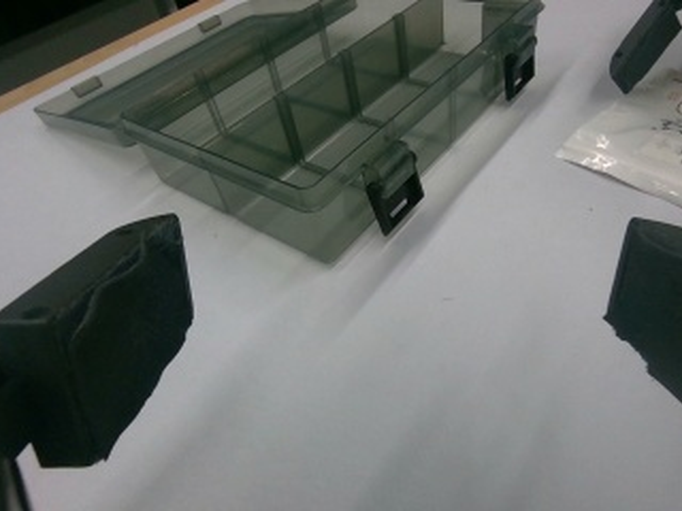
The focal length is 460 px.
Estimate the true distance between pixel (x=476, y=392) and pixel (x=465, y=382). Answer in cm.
They're about 0.5 centimetres apart.
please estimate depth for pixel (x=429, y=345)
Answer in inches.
Close to 6.2 inches.
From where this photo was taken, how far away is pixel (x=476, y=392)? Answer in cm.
Approximately 14.2 centimetres.
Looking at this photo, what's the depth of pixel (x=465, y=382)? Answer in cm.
Depth: 14.6 centimetres.
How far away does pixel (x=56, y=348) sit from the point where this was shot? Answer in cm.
Depth: 6.2 centimetres.
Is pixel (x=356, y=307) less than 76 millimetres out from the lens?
no
